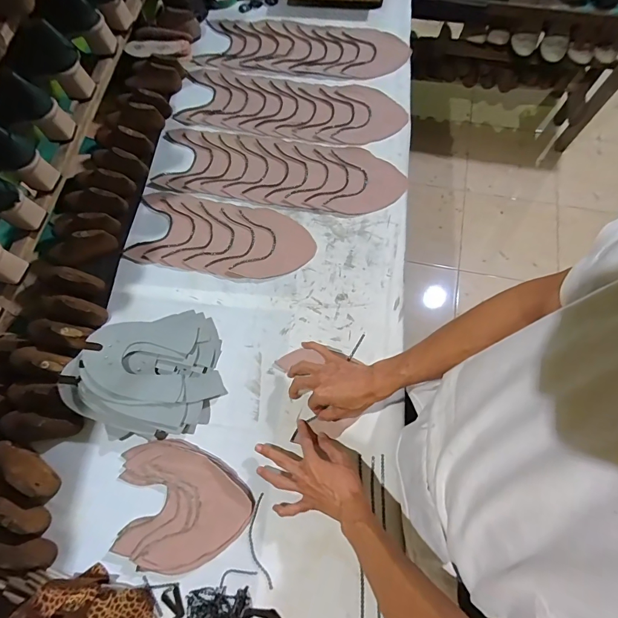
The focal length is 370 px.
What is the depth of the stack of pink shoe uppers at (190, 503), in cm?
59.4
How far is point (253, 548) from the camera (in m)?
0.58
